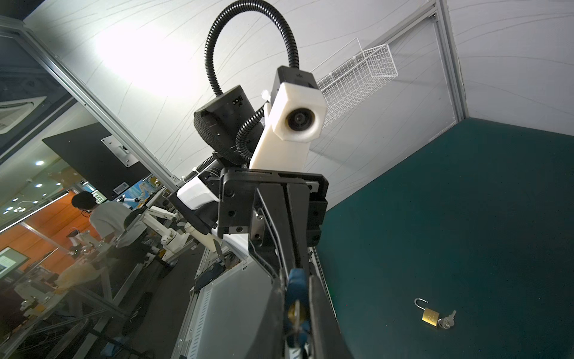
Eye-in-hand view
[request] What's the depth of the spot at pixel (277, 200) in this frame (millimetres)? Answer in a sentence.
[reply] The spot at pixel (277, 200) sits about 158mm away.
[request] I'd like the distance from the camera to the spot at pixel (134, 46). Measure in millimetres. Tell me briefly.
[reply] Roughly 562mm from the viewpoint.
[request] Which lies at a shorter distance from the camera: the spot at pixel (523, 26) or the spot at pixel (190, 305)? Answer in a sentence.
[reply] The spot at pixel (523, 26) is closer to the camera.
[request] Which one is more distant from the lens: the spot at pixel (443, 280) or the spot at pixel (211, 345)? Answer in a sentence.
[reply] That's the spot at pixel (211, 345).
